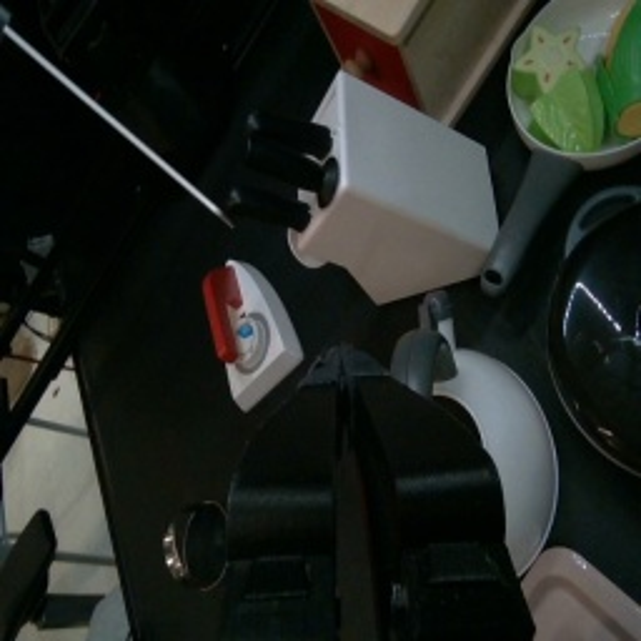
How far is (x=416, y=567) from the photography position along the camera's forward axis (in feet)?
0.228

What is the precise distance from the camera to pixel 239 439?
39.4cm

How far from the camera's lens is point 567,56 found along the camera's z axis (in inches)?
10.78

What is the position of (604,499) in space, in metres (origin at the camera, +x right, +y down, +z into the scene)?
(0.167, 0.080, 0.231)

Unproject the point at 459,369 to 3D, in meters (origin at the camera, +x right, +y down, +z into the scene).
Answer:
(0.083, 0.023, 0.237)

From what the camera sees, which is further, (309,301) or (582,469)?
(309,301)

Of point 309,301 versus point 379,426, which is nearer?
point 379,426

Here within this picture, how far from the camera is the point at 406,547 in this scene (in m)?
0.071

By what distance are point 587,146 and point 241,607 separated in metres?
0.291

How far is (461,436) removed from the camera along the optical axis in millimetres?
83

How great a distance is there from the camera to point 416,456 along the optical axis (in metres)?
0.078

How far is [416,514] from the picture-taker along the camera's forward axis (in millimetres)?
71

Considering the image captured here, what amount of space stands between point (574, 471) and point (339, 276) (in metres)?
0.215

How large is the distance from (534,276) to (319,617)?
0.892ft

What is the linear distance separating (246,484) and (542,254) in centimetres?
27.7

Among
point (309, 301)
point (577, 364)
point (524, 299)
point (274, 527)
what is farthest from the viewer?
point (309, 301)

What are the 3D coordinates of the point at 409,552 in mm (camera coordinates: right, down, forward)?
(16, 32, 71)

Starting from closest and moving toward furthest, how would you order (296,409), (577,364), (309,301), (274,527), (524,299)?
(274,527)
(296,409)
(577,364)
(524,299)
(309,301)

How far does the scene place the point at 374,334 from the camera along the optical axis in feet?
1.099

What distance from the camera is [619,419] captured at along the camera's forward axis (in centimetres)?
19.5

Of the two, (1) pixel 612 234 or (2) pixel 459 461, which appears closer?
(2) pixel 459 461

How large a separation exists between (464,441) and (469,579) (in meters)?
0.020
